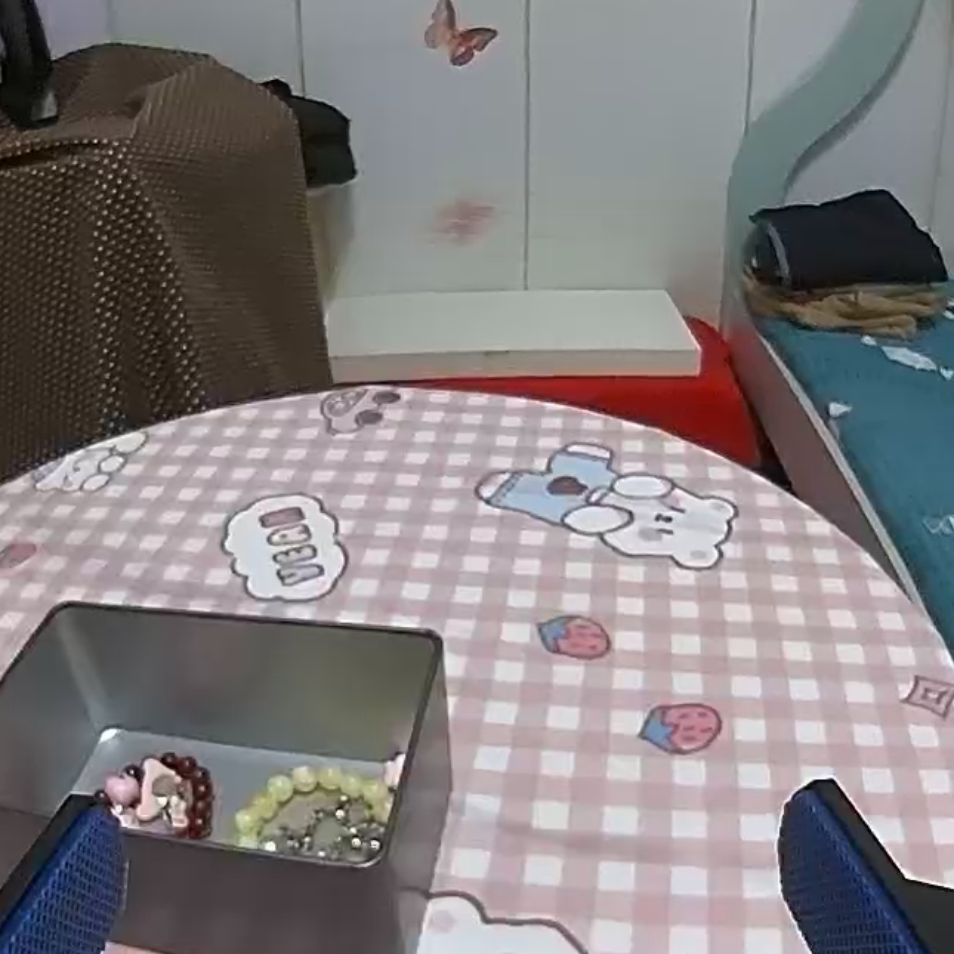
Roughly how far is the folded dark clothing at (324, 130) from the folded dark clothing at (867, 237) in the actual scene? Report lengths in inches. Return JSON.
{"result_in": 36.5}
